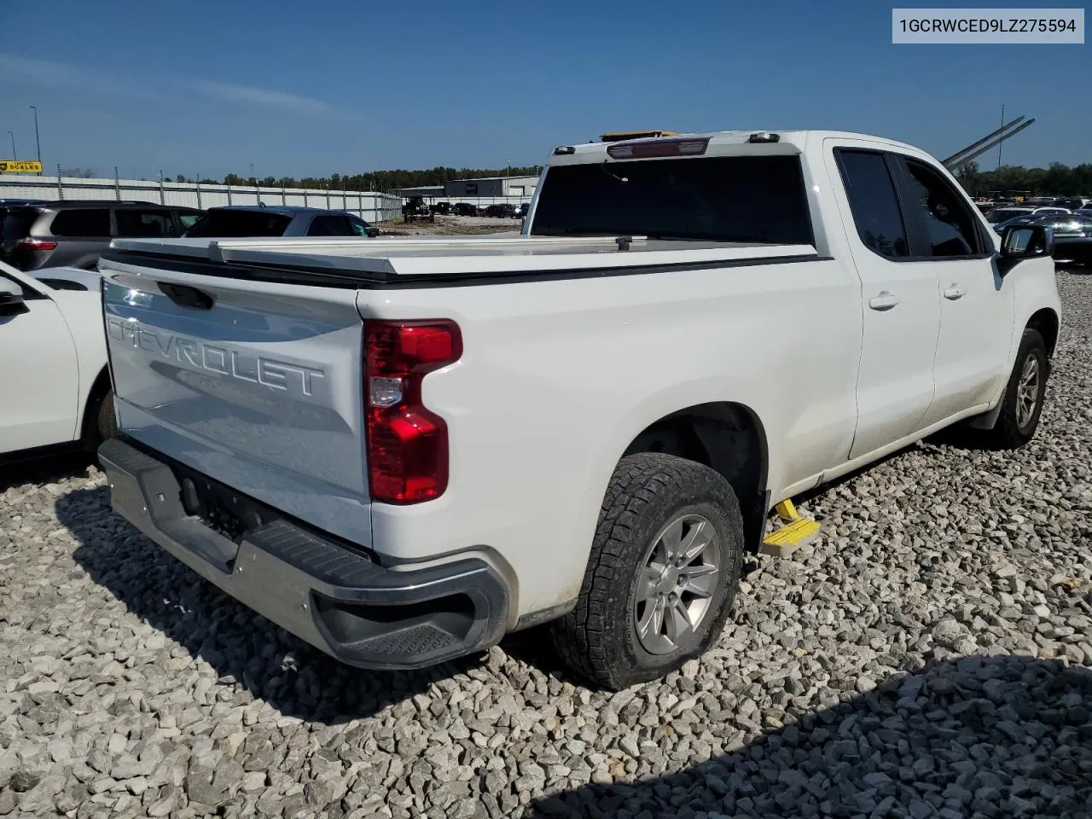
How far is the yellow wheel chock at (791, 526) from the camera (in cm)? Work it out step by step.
Opposite edges: (798, 511), (763, 552)
Actual size ~ 24.5 cm
Size in the image = sqrt((798 - 763)**2 + (552 - 511)**2) = 54 px
Focal length ~ 860 px
Distance = focal length * actual size / size in the image = 860 * 24.5 / 54 = 390.2 cm
